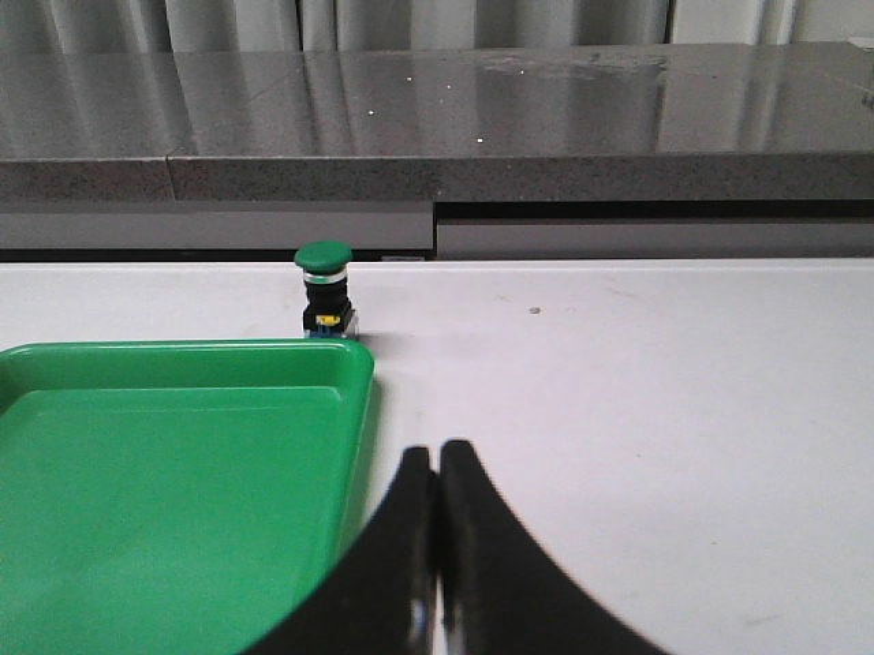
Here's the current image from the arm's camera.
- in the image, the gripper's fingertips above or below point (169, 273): below
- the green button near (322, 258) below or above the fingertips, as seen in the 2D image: above
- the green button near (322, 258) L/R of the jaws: left
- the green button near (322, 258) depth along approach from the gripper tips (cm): 32.2
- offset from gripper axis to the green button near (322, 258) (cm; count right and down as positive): [-7.7, 5.0]
